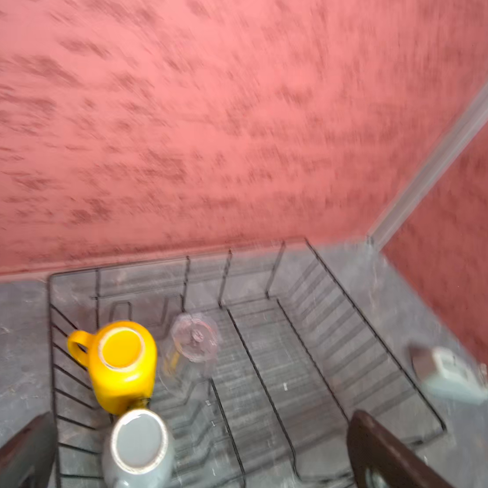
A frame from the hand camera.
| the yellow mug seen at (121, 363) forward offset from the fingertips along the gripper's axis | 183 mm |
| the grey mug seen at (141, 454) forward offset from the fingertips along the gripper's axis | 109 mm |
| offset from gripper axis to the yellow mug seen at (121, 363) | left by 88 mm, down by 158 mm |
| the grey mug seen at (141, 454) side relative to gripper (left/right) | left |
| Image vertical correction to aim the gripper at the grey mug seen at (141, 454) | down |
